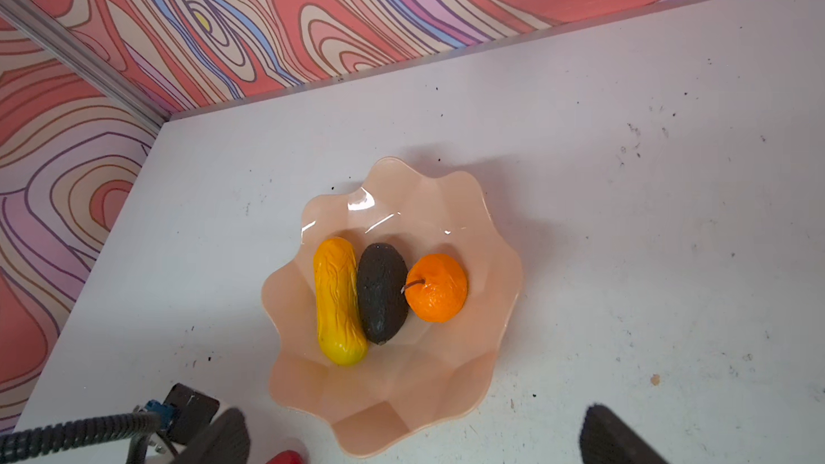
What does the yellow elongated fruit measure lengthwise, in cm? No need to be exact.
Roughly 11 cm at its longest.

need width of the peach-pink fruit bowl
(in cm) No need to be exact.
Probably around 24 cm.

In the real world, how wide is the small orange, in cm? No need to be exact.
6 cm or so.

